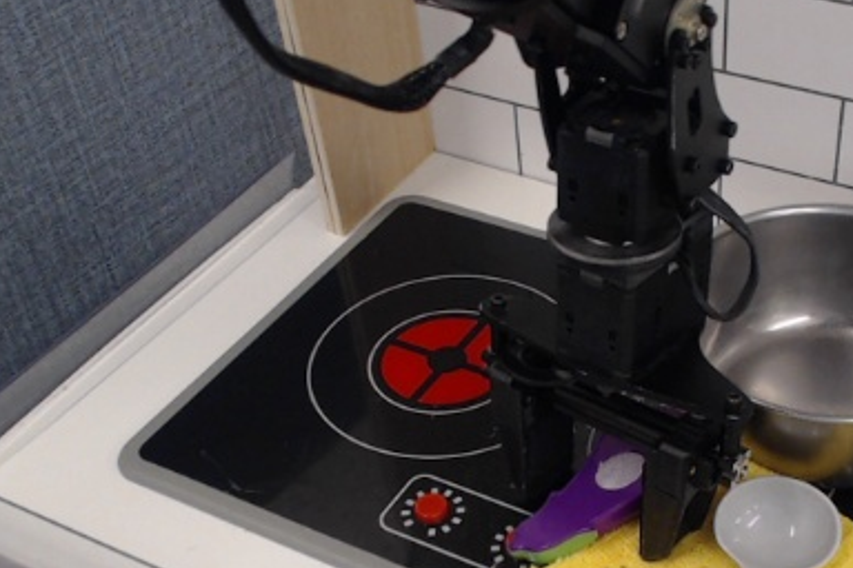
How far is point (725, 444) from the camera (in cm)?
41.5
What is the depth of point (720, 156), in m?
0.39
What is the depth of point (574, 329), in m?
0.41
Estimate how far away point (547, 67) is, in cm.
36.9
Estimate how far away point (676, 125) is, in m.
0.36
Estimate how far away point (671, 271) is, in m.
0.41
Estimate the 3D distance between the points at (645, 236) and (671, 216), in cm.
1.7
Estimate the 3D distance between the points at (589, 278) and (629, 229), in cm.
2.4
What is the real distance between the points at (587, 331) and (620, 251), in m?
0.03
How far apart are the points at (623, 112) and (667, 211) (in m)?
0.03
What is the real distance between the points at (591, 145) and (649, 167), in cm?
1.7
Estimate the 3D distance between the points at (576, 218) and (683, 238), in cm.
3.6
